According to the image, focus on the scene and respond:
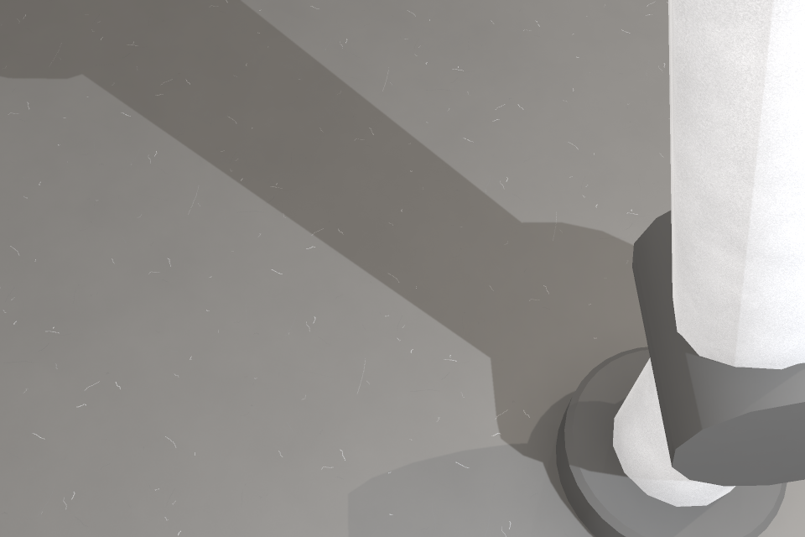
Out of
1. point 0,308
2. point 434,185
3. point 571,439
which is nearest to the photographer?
point 571,439

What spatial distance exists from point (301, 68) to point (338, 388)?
0.905 ft

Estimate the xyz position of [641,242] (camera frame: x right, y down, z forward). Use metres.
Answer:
(0.117, -0.013, 0.475)

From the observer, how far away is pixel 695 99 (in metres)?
0.288

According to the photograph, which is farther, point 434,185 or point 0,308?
point 434,185

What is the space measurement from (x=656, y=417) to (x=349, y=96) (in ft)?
1.201

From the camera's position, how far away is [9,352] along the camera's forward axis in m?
0.611

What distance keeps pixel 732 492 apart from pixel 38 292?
0.450 m

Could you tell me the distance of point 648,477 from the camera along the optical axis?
1.752 feet

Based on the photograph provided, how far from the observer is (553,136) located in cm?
73.1

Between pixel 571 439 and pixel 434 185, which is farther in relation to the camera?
pixel 434 185

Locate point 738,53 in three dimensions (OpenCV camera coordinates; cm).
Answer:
(8.9, -5.7, 25.6)

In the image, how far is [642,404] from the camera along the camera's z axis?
1.667ft

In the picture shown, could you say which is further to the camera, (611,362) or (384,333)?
(384,333)

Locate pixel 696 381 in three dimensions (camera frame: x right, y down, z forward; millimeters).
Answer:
(126, 49, 416)

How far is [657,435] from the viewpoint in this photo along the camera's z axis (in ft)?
1.645

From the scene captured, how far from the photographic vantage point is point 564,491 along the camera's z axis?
57.7 cm

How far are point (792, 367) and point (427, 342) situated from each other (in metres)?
0.277

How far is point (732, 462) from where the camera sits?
0.441 m

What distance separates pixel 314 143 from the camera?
2.347 ft

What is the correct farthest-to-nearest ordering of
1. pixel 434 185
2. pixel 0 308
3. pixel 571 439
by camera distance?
pixel 434 185 → pixel 0 308 → pixel 571 439

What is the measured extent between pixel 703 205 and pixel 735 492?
0.285 m
